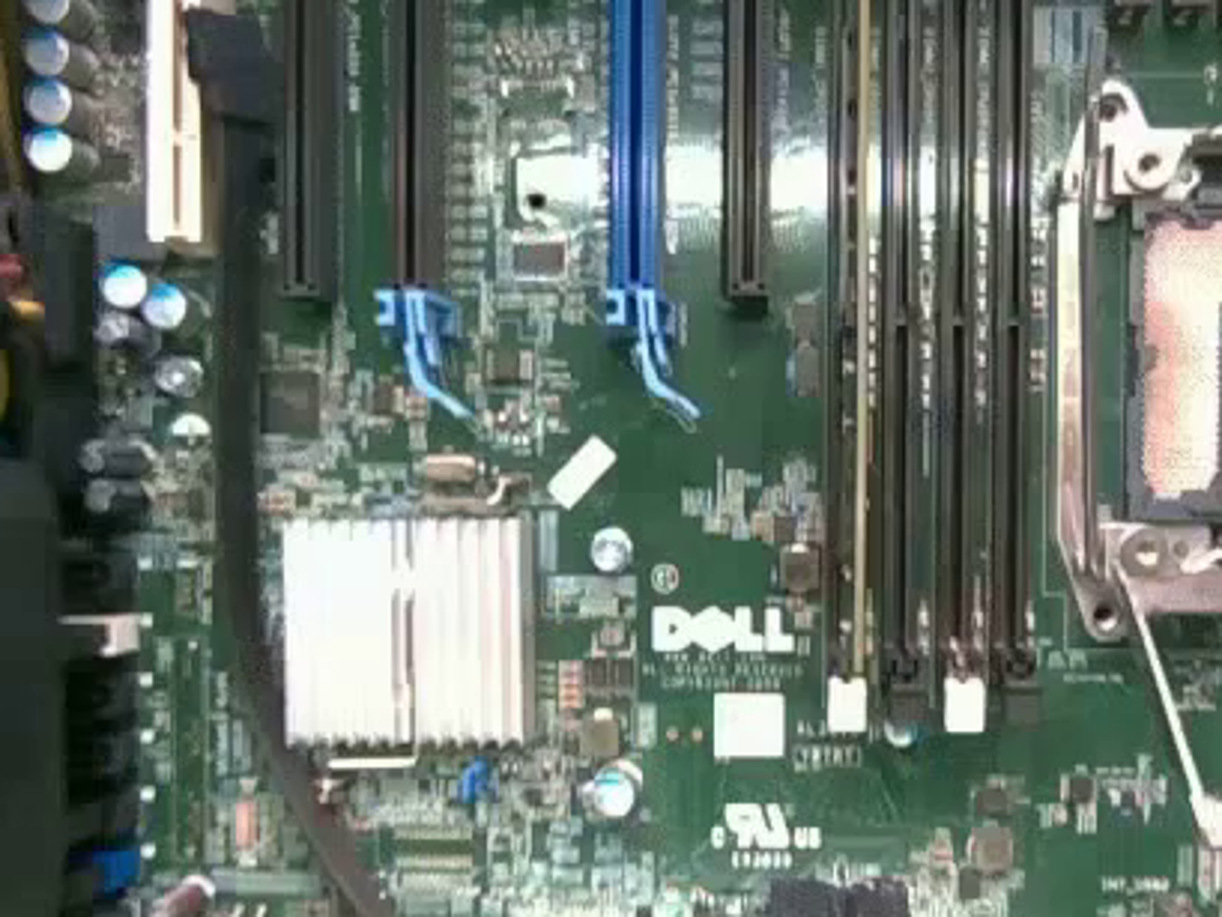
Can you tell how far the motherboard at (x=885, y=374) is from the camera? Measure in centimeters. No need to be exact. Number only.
21
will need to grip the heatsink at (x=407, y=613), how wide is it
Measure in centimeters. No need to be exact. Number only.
4
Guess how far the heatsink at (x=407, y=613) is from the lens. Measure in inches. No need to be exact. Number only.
8
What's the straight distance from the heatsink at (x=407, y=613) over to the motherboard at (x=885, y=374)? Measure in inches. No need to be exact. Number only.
4
